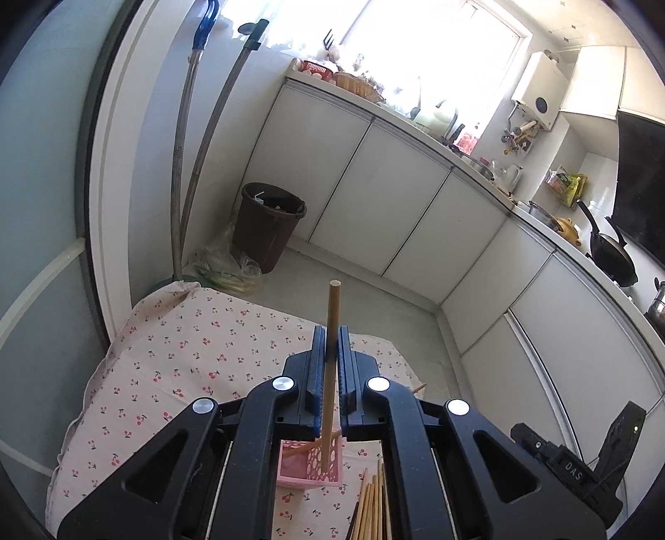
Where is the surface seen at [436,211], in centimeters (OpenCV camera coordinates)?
(47.1, -27.3, 107.6)

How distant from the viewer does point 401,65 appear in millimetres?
1206

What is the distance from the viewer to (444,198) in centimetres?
104.1

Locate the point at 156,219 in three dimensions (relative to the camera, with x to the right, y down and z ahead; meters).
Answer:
(-0.428, -0.127, 0.506)

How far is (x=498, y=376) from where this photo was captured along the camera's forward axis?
0.78 meters

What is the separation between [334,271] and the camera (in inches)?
50.38

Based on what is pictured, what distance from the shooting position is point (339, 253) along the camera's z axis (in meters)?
1.23

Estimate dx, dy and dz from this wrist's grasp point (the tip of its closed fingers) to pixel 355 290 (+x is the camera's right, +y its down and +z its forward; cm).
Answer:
(11.5, 6.0, 110.8)

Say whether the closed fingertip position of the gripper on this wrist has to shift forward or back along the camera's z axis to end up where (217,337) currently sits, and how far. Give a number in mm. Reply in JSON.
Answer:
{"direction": "forward", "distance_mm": 272}

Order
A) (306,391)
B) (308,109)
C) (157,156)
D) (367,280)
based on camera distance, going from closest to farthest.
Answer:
(306,391) → (157,156) → (308,109) → (367,280)

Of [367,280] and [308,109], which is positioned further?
[367,280]

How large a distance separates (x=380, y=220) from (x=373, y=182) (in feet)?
0.58

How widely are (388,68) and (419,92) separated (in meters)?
0.26

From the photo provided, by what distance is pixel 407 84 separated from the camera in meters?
1.25

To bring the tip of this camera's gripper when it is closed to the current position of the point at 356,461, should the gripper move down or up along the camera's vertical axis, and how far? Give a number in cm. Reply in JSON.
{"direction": "down", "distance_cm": 27.0}

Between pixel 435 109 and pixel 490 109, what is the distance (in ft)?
1.81

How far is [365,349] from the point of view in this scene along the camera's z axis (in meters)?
0.55

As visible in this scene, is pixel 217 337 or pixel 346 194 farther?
pixel 346 194

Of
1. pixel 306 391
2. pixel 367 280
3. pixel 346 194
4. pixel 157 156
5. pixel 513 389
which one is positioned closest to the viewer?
pixel 306 391

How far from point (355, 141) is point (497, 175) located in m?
0.97

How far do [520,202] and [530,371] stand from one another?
3.195 feet

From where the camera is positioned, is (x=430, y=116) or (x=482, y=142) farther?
(x=482, y=142)

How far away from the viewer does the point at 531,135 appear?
1172 mm

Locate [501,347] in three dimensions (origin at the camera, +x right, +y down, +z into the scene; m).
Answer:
(0.670, 0.302, 0.824)

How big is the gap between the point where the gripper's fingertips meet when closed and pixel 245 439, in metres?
0.08

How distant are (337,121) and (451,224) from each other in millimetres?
688

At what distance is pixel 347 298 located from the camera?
115.8 centimetres
